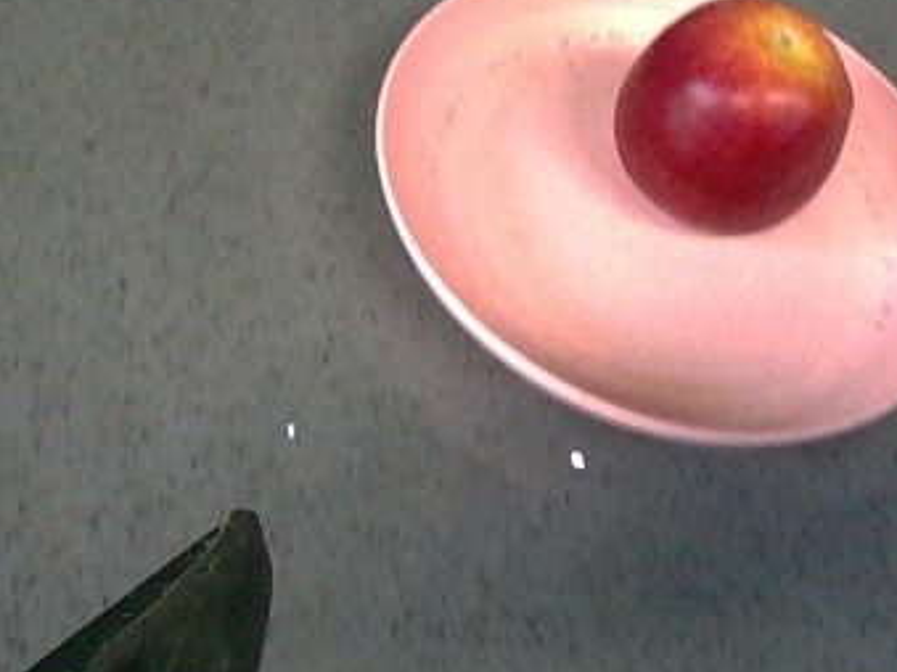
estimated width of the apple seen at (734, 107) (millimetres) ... 82
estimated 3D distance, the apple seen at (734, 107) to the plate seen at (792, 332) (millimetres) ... 80
